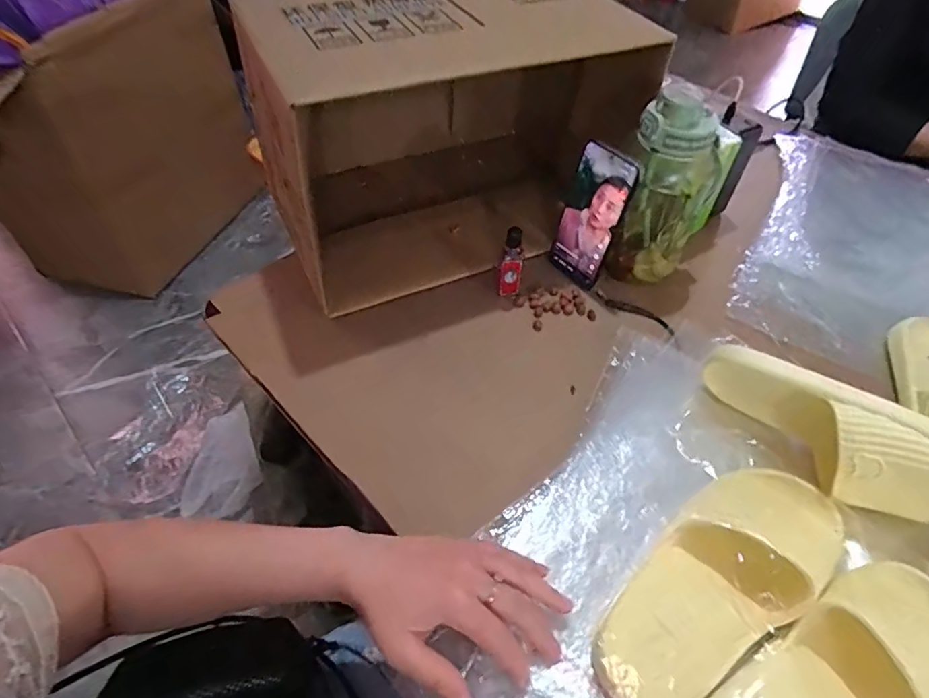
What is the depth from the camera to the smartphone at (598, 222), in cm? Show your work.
Edge pixels: (616, 150), (570, 278)
Physical size parallel to the image plane ≈ 15.2 cm
Apparent size = √((616 − 570)² + (278 − 150)²) = 136 px
Focal length ≈ 540 px
Distance = focal length × physical size / apparent size = 540 × 15.2 / 136 = 60.4 cm
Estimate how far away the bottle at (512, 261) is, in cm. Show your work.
Edge pixels: (517, 226), (505, 297)
Physical size parallel to the image plane ≈ 8.0 cm
Apparent size = √((517 − 505)² + (297 − 226)²) = 72 px
Distance = focal length × physical size / apparent size = 540 × 8.0 / 72 = 60.0 cm
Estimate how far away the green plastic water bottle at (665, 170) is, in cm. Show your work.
Edge pixels: (692, 88), (644, 282)
Physical size parallel to the image plane ≈ 21.8 cm
Apparent size = √((692 − 644)² + (282 − 88)²) = 200 px
Distance = focal length × physical size / apparent size = 540 × 21.8 / 200 = 58.9 cm
